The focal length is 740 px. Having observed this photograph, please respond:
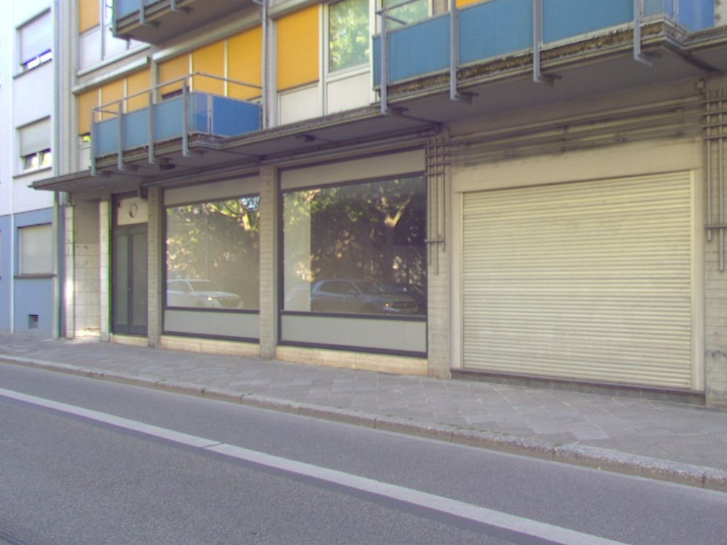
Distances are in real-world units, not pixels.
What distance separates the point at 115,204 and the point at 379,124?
9295 millimetres

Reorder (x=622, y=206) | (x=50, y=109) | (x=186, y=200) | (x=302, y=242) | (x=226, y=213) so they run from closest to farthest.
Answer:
(x=622, y=206) → (x=302, y=242) → (x=186, y=200) → (x=226, y=213) → (x=50, y=109)

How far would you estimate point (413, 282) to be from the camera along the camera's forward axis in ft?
71.6

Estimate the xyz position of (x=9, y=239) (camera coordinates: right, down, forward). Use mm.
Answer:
(-10179, -911, 22079)

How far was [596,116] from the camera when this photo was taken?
8669mm

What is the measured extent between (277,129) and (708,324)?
6921 millimetres

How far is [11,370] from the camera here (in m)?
14.8

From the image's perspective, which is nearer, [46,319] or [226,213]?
[226,213]

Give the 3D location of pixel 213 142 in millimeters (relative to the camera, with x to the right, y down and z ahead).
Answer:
(-2522, -2142, 12700)

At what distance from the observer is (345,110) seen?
1203 centimetres

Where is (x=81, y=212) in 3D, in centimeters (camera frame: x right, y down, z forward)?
(-708, -148, 1916)

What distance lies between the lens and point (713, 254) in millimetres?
7744

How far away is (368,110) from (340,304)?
1002 centimetres

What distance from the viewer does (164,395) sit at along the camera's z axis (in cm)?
1066

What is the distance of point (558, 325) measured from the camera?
919 centimetres

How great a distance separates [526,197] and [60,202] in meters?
13.9

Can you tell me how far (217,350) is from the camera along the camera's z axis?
1456 centimetres

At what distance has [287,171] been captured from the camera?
1304 centimetres

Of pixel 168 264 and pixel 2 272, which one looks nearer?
pixel 168 264

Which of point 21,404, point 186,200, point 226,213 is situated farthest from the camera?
point 226,213

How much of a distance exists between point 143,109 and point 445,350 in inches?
385

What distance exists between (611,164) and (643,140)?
47 cm

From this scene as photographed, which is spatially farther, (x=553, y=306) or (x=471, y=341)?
(x=471, y=341)
